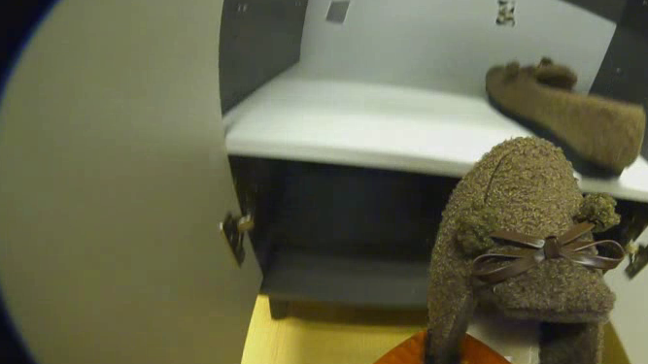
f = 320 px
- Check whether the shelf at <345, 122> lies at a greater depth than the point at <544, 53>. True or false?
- False.
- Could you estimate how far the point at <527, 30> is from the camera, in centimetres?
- ~33.0cm.
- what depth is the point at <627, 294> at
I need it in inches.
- ~8.2in.
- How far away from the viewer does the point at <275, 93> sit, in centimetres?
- ~32.5cm.
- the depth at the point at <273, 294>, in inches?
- ~13.2in.
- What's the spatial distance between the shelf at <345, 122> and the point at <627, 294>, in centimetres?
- ~39.1cm.
